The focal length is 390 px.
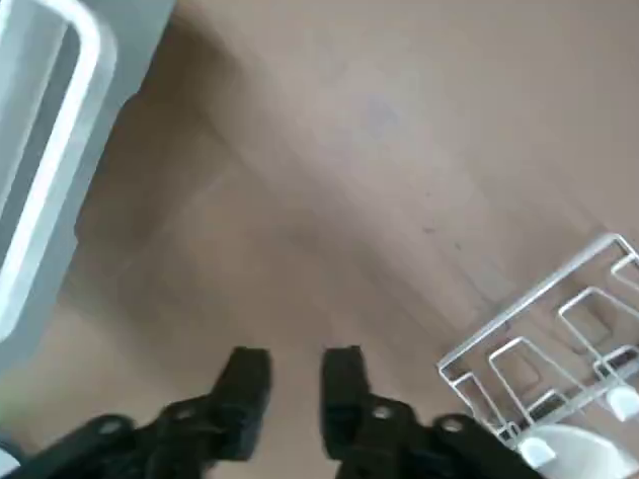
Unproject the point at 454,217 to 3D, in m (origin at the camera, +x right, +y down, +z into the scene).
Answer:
(0.138, -0.023, 0.400)

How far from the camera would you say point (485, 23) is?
1.189ft

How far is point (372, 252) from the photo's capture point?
41.7 cm

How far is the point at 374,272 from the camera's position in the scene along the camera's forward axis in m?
0.42

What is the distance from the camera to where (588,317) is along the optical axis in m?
0.41

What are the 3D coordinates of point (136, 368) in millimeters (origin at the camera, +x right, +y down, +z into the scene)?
(-223, 157, 474)

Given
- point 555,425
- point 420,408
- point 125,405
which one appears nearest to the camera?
point 555,425

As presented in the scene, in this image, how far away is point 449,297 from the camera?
0.42m

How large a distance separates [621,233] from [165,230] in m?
0.47

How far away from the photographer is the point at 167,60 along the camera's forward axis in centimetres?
39.8

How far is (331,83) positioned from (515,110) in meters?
0.18

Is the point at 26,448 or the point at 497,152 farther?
the point at 26,448

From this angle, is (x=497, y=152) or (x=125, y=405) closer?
(x=497, y=152)

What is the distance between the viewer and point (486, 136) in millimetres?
382

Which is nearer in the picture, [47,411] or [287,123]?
[287,123]

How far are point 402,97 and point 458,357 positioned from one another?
283mm

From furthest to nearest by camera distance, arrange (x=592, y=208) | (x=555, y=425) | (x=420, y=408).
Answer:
(x=420, y=408), (x=592, y=208), (x=555, y=425)

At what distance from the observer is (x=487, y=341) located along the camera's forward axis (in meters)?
0.42

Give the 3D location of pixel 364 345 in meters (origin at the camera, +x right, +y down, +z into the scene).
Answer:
(0.050, 0.120, 0.439)

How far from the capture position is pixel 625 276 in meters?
0.39

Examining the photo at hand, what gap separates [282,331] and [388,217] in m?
0.18

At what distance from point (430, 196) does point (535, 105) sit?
0.13 m

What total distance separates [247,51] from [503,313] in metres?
0.38
